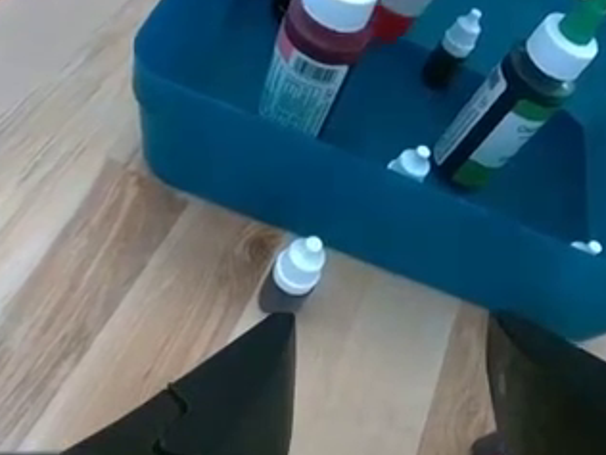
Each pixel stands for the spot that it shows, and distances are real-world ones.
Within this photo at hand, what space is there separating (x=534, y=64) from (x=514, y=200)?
0.097 m

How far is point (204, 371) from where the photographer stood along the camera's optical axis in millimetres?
81

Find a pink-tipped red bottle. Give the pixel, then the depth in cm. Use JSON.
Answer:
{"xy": [321, 25], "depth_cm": 23.6}

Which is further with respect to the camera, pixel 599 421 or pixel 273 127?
pixel 273 127

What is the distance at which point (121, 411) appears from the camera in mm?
226

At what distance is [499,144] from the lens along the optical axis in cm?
29.6

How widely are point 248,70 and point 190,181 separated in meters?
0.091

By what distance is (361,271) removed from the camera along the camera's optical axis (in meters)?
0.288

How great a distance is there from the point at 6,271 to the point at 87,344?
42mm

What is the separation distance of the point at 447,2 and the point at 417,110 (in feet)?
0.224

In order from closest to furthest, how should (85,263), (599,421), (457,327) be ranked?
(599,421), (85,263), (457,327)

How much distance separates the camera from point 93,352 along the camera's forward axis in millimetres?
234

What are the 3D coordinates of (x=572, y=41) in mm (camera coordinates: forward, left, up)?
(256, -114, 79)

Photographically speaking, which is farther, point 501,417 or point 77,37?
point 77,37

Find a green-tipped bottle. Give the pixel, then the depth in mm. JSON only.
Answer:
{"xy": [518, 96], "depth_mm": 272}

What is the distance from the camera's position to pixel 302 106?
26.7 centimetres

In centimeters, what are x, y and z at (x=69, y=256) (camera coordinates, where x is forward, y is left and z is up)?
(25.1, 9.2, -1.1)

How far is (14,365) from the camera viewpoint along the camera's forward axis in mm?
223

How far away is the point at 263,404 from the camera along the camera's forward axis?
3.14 inches
